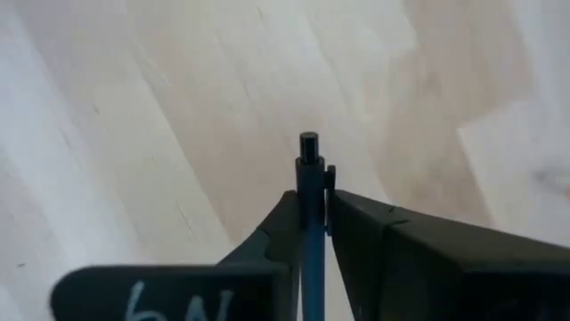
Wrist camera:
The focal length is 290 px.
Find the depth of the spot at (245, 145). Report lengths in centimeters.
16.0
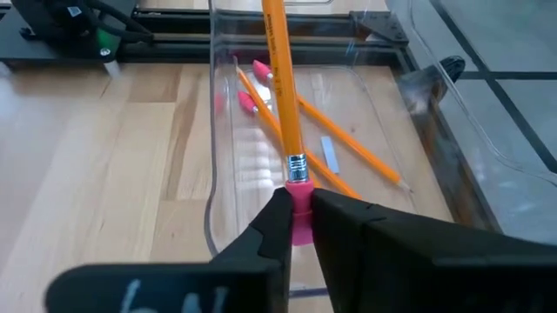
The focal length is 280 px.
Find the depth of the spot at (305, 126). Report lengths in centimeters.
28.0
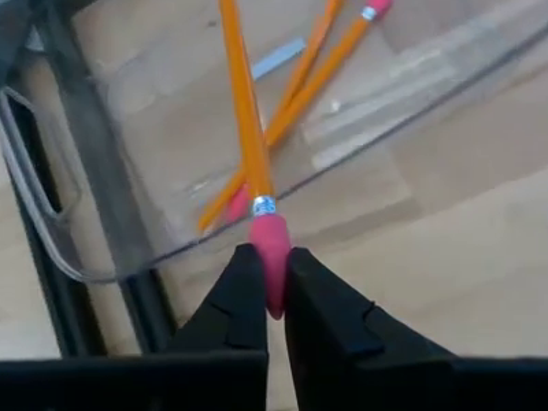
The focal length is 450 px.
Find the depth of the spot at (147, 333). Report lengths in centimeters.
27.1
